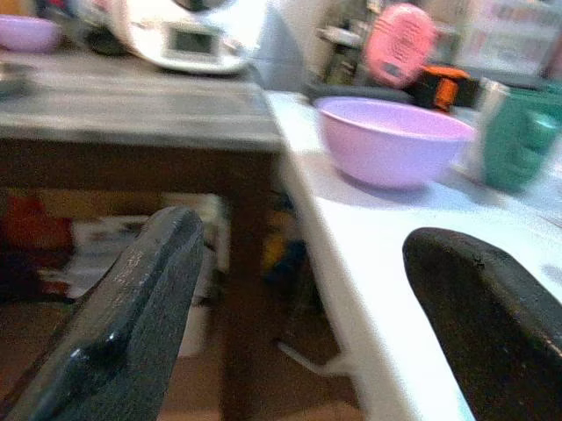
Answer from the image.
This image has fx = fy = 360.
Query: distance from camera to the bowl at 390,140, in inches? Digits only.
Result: 11
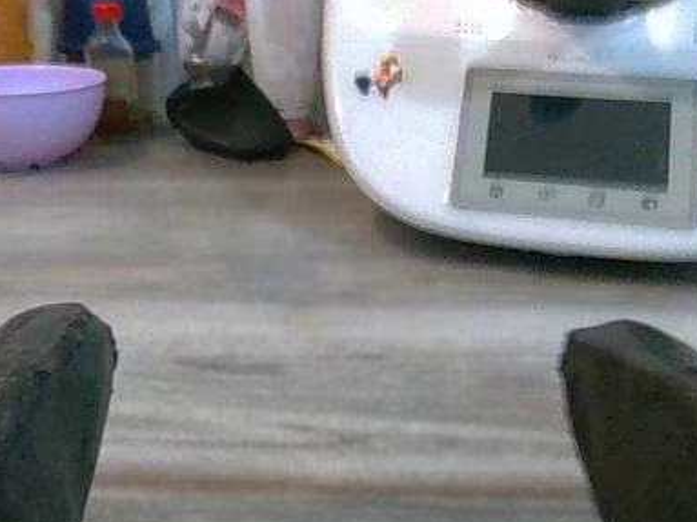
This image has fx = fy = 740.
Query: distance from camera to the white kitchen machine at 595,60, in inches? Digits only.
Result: 16
